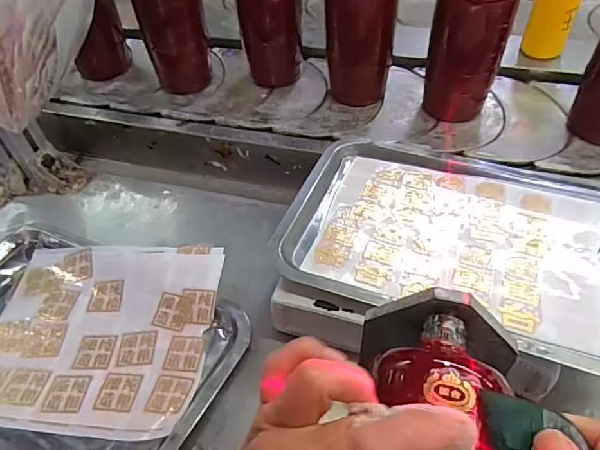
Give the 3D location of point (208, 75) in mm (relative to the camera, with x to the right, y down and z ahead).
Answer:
(-129, -210, 651)

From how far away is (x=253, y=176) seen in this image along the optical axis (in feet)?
1.889

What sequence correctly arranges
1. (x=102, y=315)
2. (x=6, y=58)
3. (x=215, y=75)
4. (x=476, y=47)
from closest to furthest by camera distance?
(x=6, y=58) < (x=102, y=315) < (x=476, y=47) < (x=215, y=75)

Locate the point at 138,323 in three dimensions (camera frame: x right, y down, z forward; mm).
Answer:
(-147, 89, 423)

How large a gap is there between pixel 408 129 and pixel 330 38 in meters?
0.144

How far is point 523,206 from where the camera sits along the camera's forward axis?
439 millimetres

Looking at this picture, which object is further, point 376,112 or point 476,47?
point 376,112

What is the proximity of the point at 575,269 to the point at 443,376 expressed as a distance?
0.232 meters

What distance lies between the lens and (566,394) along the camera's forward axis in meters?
0.359

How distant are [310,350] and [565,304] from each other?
0.801 feet

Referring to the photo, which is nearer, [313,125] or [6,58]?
[6,58]

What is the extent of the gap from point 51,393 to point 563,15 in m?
0.706

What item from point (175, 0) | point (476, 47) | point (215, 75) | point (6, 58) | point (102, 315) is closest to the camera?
point (6, 58)

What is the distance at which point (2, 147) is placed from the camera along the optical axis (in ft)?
1.712

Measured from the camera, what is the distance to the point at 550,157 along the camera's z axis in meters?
0.517

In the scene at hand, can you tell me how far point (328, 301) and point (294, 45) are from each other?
38.7 centimetres

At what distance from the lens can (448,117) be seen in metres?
0.571

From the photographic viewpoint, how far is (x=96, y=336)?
0.417 m

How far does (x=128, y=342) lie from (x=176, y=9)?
0.399 m

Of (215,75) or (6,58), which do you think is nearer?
(6,58)

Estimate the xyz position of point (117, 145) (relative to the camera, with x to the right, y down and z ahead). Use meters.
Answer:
(-0.238, -0.103, 0.607)

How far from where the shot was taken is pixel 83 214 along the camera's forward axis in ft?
1.726

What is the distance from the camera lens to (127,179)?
0.578 m
